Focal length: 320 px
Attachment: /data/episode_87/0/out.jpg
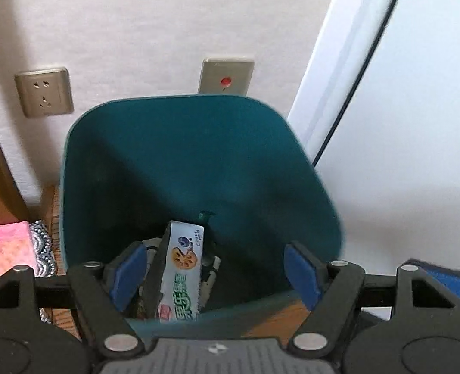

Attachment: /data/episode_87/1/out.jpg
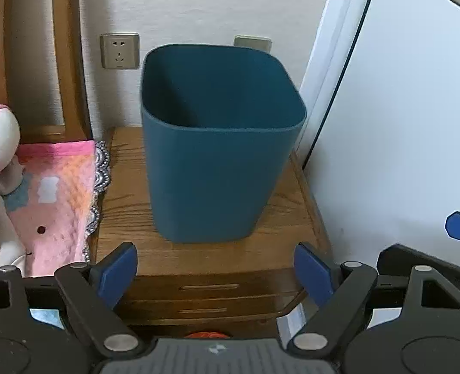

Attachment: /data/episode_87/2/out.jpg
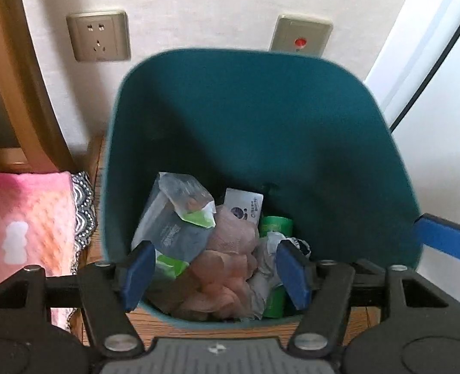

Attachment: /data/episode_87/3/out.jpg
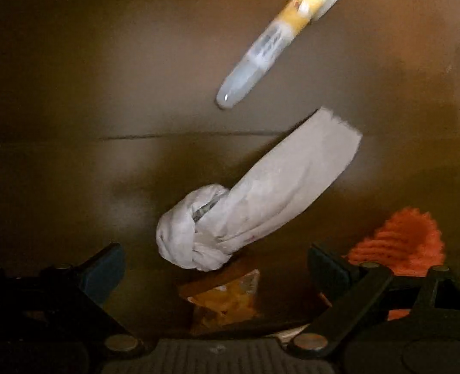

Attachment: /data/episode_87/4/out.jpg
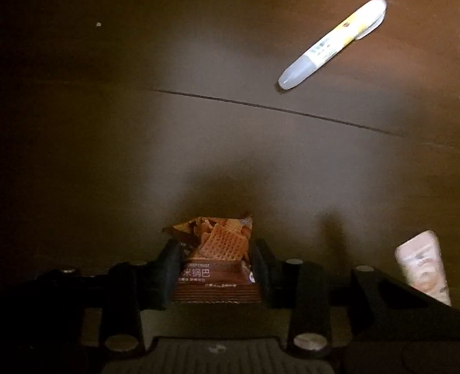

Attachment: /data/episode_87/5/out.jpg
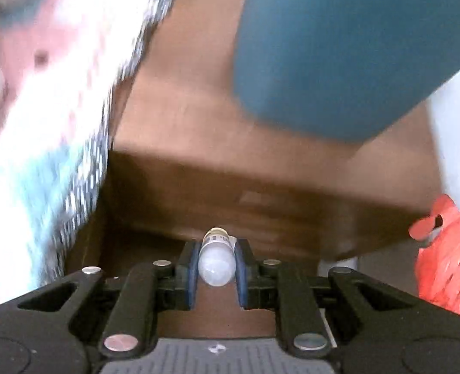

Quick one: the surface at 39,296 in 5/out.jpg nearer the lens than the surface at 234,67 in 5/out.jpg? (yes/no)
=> Yes.
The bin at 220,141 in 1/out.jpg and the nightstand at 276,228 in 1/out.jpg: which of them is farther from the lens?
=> nightstand
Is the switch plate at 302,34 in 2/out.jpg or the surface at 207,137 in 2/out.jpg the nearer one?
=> surface at 207,137 in 2/out.jpg
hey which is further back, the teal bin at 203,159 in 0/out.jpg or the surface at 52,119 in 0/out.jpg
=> surface at 52,119 in 0/out.jpg
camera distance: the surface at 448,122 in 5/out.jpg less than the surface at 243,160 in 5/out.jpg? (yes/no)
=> No.
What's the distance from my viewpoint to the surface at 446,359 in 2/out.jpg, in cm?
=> 5.0
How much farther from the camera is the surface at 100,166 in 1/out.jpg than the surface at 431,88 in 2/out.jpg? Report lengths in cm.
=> 22.3
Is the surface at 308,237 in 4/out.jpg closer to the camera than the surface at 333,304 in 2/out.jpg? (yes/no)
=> No.
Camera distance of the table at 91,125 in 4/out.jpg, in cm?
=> 22.4
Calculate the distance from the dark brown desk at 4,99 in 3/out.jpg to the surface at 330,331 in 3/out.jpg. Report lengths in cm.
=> 20.1
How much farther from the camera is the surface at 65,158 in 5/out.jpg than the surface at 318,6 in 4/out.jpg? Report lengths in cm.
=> 4.8
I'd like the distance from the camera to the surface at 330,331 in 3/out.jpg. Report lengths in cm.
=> 6.5
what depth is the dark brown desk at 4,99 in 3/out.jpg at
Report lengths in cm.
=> 15.6
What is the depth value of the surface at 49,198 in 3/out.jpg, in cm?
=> 17.2
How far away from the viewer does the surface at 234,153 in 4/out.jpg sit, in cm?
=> 23.2
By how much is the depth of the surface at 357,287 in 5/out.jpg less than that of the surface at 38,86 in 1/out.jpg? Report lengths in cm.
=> 45.9
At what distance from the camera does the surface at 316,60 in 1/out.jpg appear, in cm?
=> 67.5
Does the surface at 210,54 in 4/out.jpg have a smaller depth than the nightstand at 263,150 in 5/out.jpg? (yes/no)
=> Yes.
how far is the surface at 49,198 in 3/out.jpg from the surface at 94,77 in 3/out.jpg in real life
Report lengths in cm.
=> 7.6
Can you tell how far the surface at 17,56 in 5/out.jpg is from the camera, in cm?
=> 27.2
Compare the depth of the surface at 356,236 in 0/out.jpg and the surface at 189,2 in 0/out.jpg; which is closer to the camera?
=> surface at 189,2 in 0/out.jpg
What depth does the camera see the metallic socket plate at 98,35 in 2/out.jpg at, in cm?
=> 36.1
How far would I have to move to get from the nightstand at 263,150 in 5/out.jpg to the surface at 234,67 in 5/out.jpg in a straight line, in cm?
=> 9.4
